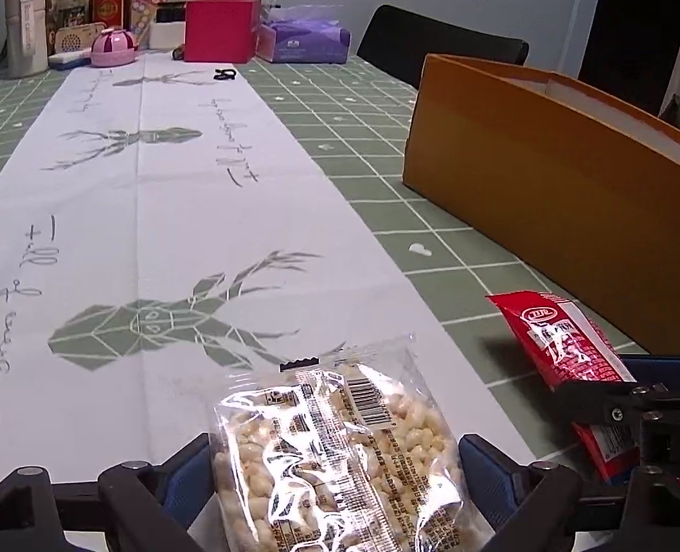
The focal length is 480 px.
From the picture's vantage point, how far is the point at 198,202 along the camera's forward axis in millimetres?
338

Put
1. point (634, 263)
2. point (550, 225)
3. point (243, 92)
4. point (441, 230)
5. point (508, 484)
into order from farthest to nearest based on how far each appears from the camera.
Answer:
point (243, 92) > point (441, 230) > point (550, 225) > point (634, 263) > point (508, 484)

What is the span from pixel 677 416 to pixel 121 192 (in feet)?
1.214

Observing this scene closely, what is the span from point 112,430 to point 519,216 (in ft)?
0.932

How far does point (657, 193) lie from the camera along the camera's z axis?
23.5cm

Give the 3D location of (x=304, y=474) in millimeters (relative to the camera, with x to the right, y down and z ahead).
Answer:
(-10, 56, 127)

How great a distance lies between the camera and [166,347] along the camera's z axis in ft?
0.712

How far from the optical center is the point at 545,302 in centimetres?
23.3

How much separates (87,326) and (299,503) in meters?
0.160

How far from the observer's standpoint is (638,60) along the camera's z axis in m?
1.998

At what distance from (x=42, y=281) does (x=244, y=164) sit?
0.683 ft

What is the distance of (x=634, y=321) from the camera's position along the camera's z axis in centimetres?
26.6

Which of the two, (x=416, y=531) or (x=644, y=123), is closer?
(x=416, y=531)

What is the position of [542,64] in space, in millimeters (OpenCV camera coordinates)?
(643, -700, 1350)

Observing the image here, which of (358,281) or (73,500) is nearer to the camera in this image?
(73,500)

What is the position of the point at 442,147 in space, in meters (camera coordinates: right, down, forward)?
(0.079, -0.101, 0.360)

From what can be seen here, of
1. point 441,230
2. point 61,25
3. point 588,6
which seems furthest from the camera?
point 588,6

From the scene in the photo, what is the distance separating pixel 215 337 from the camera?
0.227 meters

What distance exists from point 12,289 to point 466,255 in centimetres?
29.3

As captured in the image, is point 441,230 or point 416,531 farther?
point 441,230

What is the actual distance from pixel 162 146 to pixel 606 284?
389mm

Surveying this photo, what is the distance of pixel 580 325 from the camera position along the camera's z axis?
0.218m

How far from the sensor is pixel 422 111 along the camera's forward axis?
36.4 centimetres
